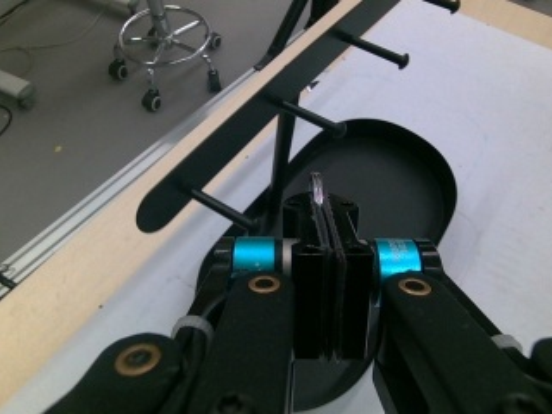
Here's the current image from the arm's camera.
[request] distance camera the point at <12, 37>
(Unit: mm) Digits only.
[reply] 1579
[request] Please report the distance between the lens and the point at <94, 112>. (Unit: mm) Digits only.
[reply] 1370
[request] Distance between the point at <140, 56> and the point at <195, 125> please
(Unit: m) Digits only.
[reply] 0.420
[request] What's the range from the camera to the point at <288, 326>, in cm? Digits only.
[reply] 6.2
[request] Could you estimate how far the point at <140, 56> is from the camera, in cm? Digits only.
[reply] 148.8
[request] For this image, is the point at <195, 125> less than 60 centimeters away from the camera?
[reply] No.
